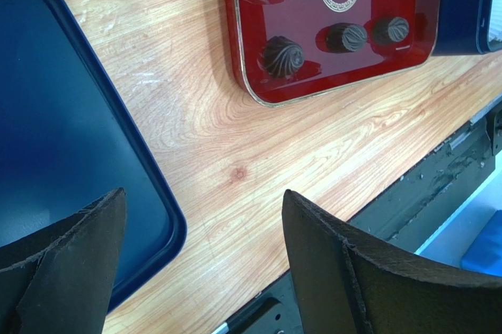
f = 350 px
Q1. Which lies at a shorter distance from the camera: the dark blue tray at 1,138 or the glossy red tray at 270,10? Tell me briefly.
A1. The closer one is the dark blue tray.

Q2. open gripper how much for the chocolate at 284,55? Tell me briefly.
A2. About 1.1 inches.

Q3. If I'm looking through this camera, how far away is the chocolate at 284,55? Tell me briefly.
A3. 9.6 inches, roughly.

